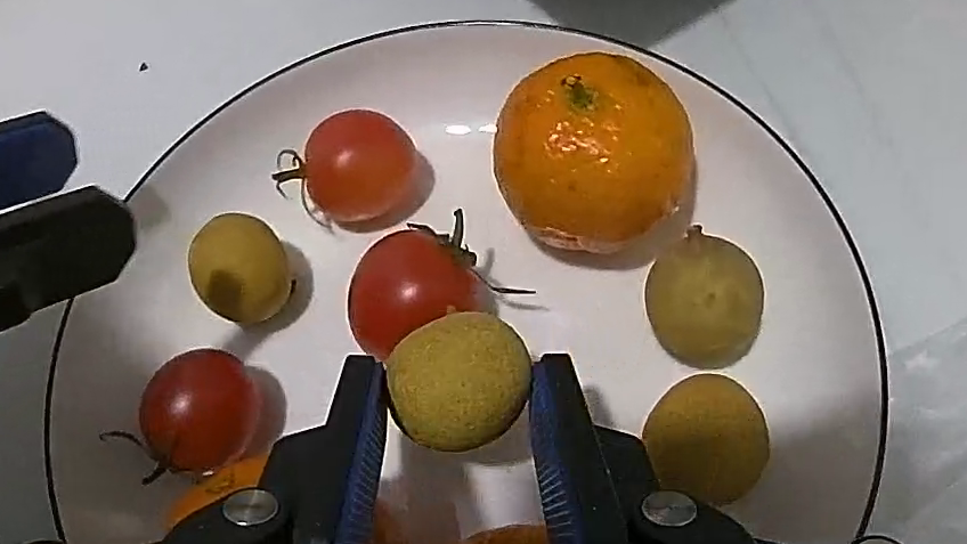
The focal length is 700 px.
- Please check if the orange at (594,141)'s width goes beyond 1.9 cm.
[a] Yes
[b] No
- a
